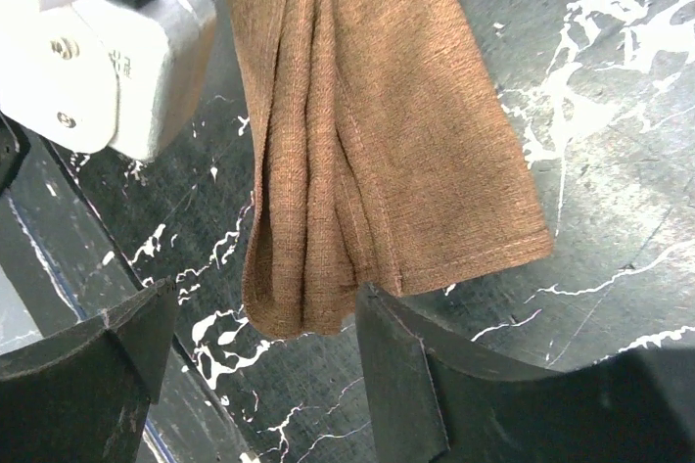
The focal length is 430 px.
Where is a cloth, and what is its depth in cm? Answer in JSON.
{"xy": [395, 198], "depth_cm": 18.7}
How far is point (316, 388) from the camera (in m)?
0.234
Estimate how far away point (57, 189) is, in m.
0.320
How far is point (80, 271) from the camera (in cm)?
31.9
